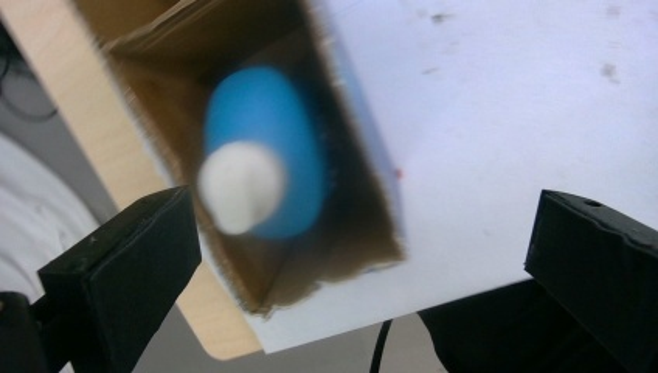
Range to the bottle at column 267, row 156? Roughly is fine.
The distance from the camera to the bottle at column 267, row 156 is 13 cm.
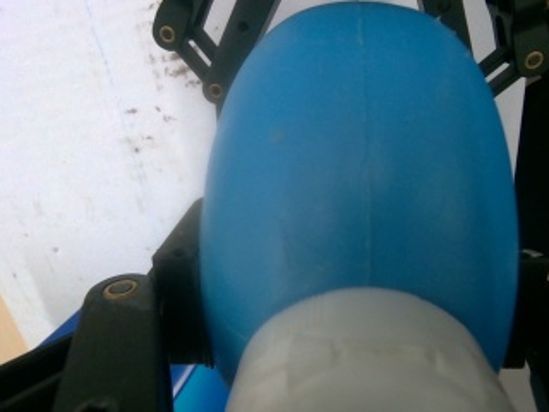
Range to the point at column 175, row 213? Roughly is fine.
The distance from the camera to the point at column 175, row 213 is 33 cm.
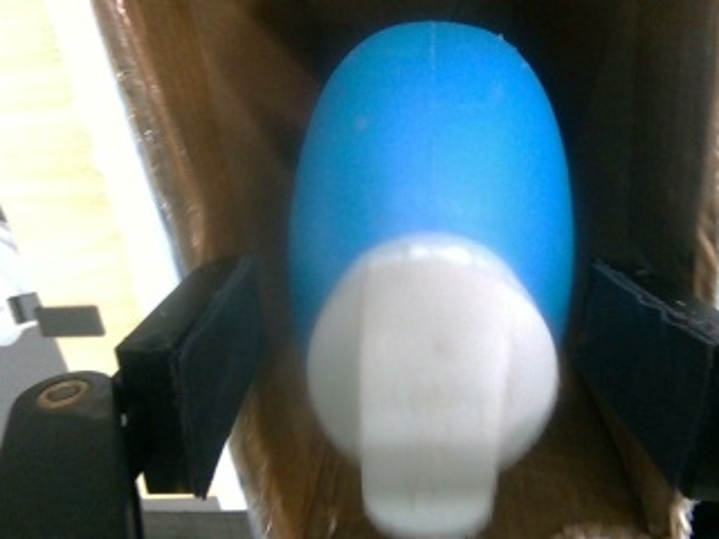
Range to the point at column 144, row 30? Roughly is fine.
The distance from the camera to the point at column 144, row 30 is 9 cm.
